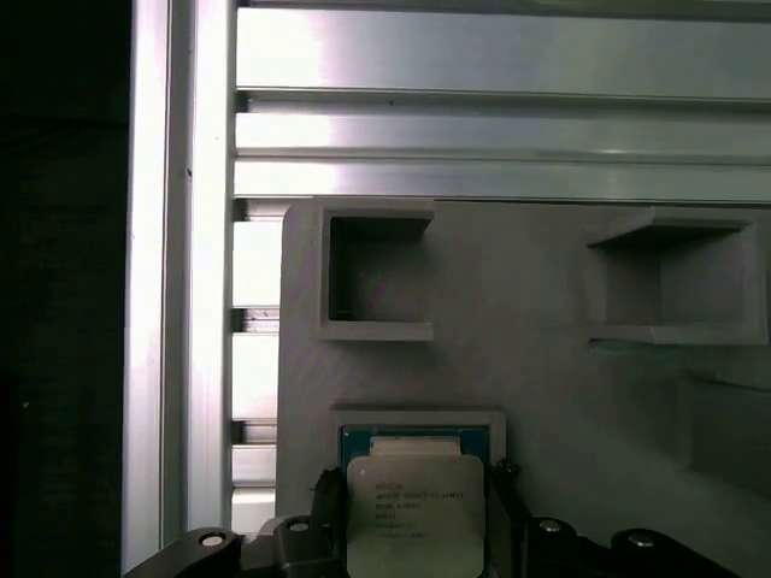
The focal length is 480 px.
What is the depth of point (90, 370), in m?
0.976
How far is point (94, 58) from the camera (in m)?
0.996
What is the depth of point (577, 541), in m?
0.108
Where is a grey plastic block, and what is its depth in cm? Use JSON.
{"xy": [683, 282], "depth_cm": 15.8}
